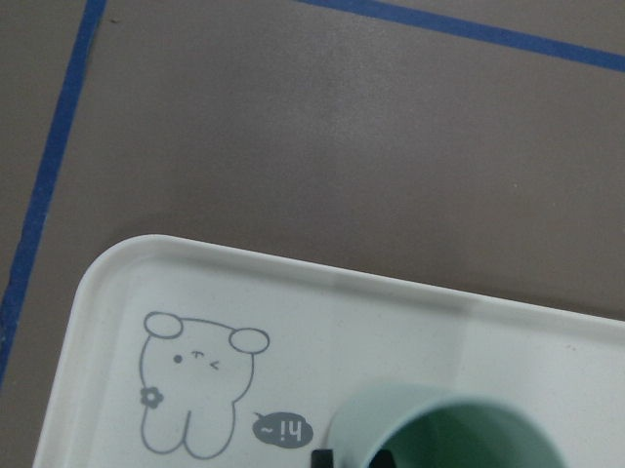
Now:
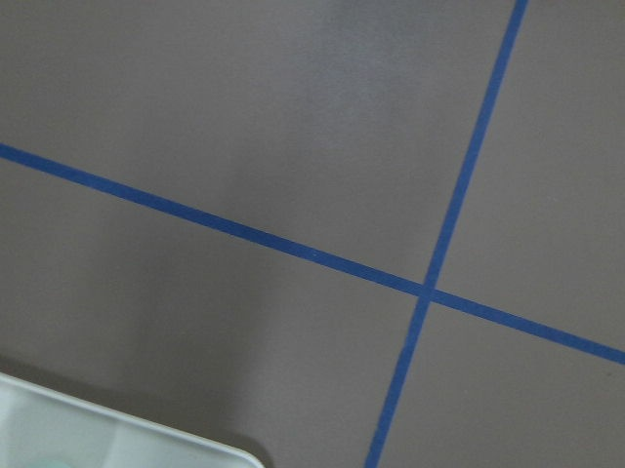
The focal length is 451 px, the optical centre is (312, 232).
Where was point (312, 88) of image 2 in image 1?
out of view
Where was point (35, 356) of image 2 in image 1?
[323, 241]
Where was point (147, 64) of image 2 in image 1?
out of view
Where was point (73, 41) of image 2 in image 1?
out of view
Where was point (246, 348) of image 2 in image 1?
[592, 198]
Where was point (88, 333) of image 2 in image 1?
[387, 202]
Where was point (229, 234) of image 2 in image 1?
[538, 54]
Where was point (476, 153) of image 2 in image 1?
out of view
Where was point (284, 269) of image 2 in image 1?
[615, 91]
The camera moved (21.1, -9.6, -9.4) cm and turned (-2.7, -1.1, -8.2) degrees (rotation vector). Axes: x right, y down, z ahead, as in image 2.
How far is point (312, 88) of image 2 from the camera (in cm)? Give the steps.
In image 1: out of view, so can't triangulate
Depth ≈ 35.6 cm
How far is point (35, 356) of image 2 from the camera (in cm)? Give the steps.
In image 1: (323, 241)
Lens distortion: small
Corrected for the turn = (323, 241) rotated by (2.7, 1.1, 8.2) degrees = (332, 222)
Parallax in x = 332 − 35 = 297 px
Pixels from centre = 332 − 312 = 20 px
Depth = (focal length × move right − pixels from centre × move ahead) ÷ parallax = (451 × 21.1 − 20 × (-9.4)) ÷ 297 = (9516.1 − (-188)) ÷ 297 = 9704.1 ÷ 297 = 32.7 cm
